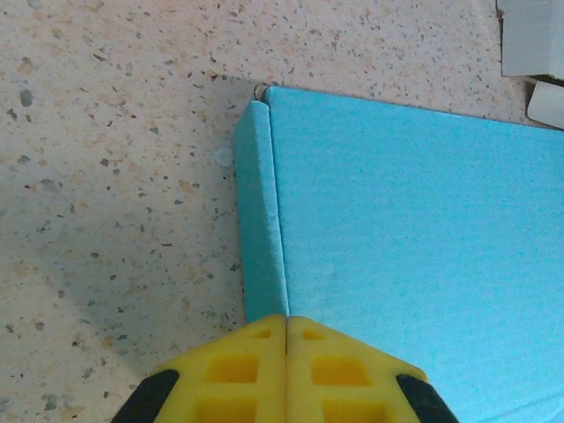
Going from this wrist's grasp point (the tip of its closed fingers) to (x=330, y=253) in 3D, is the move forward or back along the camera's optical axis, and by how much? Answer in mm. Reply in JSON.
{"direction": "forward", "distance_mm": 21}

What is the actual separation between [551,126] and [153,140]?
0.238m

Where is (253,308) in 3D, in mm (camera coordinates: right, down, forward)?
(-10, 33, 115)

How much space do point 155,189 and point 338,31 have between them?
4.55 inches

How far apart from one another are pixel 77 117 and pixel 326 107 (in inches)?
3.34

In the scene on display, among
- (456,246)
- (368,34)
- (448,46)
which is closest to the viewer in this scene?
(456,246)

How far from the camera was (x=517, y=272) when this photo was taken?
6.04 inches

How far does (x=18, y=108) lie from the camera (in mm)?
104

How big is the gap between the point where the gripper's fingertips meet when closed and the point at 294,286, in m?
0.017

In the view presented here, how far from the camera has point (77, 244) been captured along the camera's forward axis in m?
0.103

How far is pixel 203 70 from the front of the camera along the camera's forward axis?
0.430 feet

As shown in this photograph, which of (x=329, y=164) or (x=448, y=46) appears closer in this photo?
(x=329, y=164)

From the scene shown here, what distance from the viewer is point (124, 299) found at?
105 mm

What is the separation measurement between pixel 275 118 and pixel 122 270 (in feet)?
0.228

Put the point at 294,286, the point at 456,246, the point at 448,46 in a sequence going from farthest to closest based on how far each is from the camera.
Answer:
1. the point at 448,46
2. the point at 456,246
3. the point at 294,286

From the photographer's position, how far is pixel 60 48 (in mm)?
112

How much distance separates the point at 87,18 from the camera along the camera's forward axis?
0.385 ft

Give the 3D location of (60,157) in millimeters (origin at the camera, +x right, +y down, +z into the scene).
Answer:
(-69, -17, 106)

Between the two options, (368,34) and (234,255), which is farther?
(368,34)

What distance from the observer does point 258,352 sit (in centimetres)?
7.1

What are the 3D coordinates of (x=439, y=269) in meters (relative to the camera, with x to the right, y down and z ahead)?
(0.062, 0.023, 0.134)

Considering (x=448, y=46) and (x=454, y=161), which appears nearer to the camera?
(x=454, y=161)

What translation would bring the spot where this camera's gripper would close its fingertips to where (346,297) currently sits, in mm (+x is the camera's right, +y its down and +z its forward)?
(20, -6, 21)

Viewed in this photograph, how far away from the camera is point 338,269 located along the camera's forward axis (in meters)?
0.114

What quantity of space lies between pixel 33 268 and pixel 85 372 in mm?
34

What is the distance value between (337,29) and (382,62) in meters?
0.028

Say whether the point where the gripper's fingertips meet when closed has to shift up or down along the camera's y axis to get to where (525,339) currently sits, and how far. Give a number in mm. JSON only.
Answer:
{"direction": "down", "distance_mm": 22}
